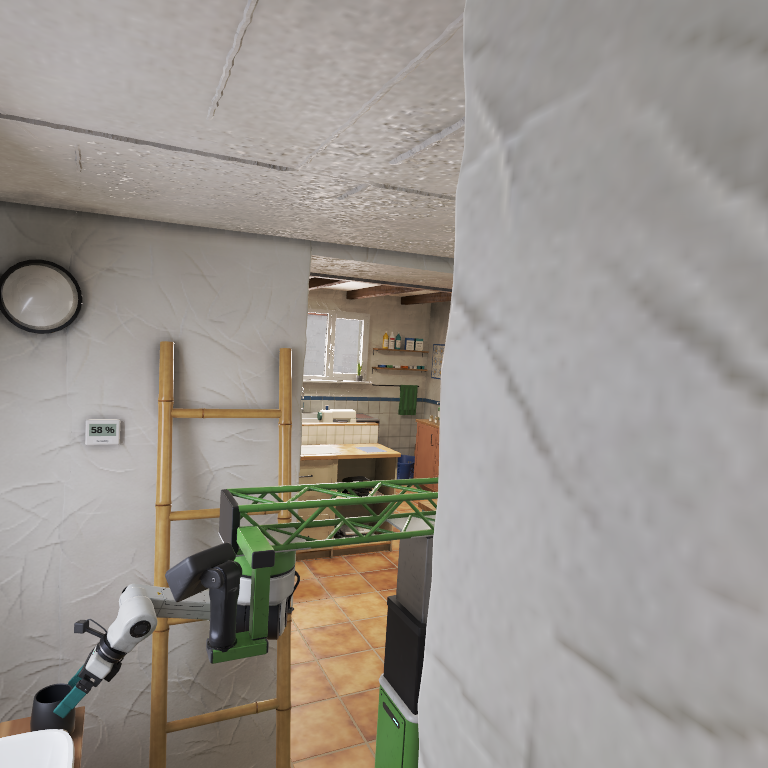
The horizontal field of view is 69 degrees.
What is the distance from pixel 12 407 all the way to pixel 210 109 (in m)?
1.15

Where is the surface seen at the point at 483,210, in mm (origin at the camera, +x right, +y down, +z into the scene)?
(43, -76, 244)

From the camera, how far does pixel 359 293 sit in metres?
7.08

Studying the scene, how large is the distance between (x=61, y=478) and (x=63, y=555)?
0.23 m

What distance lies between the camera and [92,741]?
1.68m

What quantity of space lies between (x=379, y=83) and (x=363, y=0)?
0.560ft

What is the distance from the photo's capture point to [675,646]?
0.511 ft

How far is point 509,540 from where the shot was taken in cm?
22.2

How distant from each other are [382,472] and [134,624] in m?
3.84

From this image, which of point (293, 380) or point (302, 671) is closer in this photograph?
point (293, 380)

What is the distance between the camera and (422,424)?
706.3 cm

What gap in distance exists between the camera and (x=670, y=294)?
0.16 meters

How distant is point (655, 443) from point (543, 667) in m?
0.10

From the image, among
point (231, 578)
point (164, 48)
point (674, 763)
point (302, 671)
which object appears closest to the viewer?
point (674, 763)

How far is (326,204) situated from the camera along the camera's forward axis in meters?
1.34

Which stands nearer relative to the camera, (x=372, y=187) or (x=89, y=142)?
(x=89, y=142)

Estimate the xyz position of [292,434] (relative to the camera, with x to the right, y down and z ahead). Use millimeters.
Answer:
(-306, 169, 1868)

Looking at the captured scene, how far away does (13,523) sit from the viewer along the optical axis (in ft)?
5.07

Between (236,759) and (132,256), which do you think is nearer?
(132,256)

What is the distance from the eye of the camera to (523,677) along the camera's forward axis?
0.21 meters

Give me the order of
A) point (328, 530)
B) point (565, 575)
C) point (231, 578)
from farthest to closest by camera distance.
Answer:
point (328, 530) → point (231, 578) → point (565, 575)

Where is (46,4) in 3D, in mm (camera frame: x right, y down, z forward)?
(-342, -384, 565)

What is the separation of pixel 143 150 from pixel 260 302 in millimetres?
797
